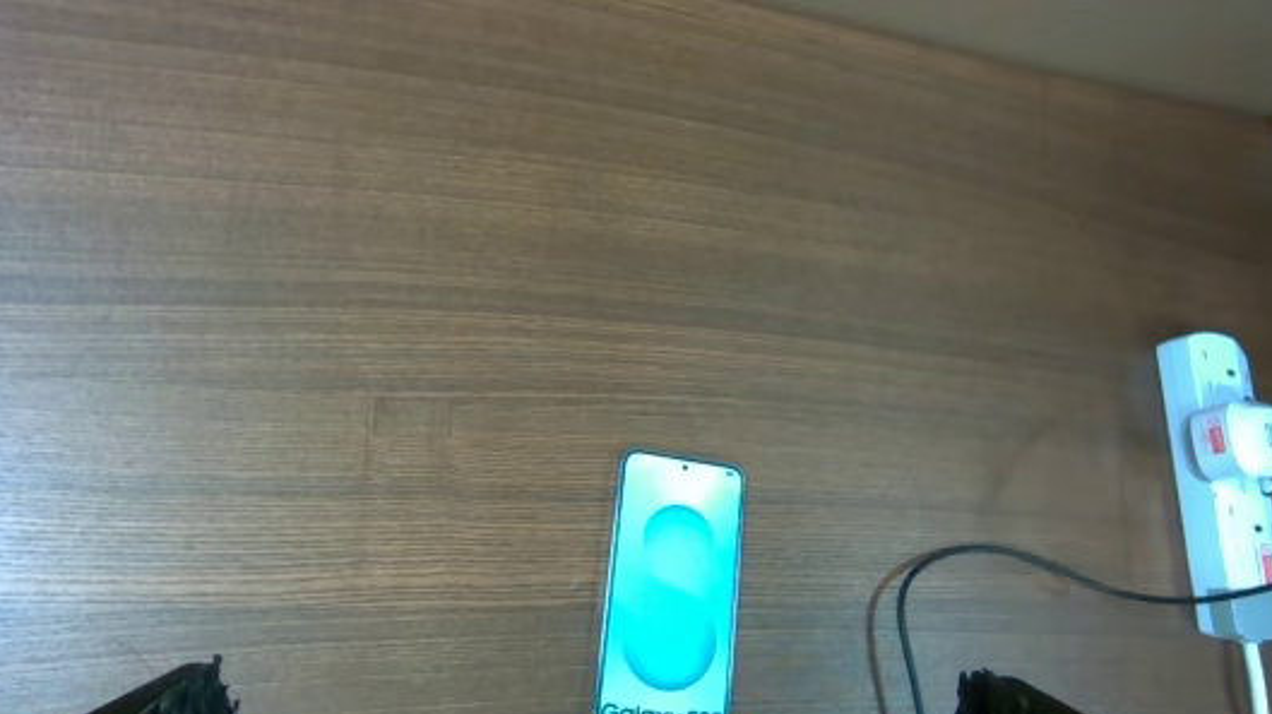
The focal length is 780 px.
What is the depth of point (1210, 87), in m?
0.62
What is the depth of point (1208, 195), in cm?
60.7
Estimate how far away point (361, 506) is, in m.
0.38
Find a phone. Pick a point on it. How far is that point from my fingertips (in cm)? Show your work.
Where the fingertips would meet: pixel (602, 711), depth ≈ 9.5 cm
Phone: pixel (674, 561), depth ≈ 40.9 cm
Ahead = object depth - fingertip depth = 40.9 - 9.5 = 31.4 cm
Right of the fingertips ≈ 3.5 cm
Down from the fingertips ≈ 3.2 cm
Total distance = sqrt(ahead^2 + right^2 + down^2) = sqrt(31.4^2 + 3.5^2 + 3.2^2) = 31.8 cm
